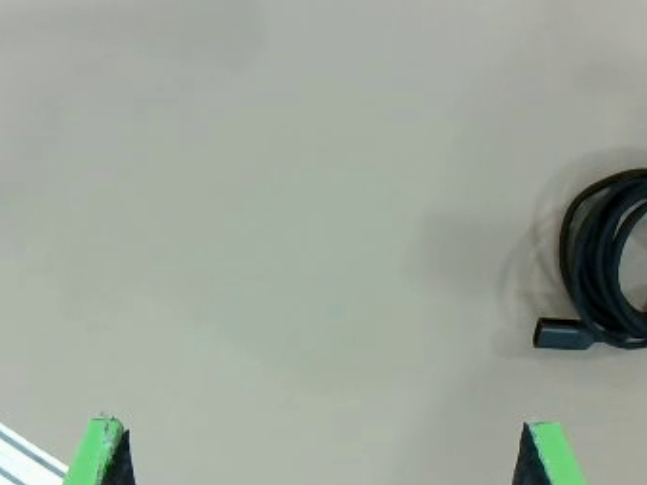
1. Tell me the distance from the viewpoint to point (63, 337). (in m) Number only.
0.382
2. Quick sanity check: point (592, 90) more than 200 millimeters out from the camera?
yep
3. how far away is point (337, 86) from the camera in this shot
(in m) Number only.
0.387
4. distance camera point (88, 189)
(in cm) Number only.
38.5
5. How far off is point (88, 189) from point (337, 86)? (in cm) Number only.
15.6
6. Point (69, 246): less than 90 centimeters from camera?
yep
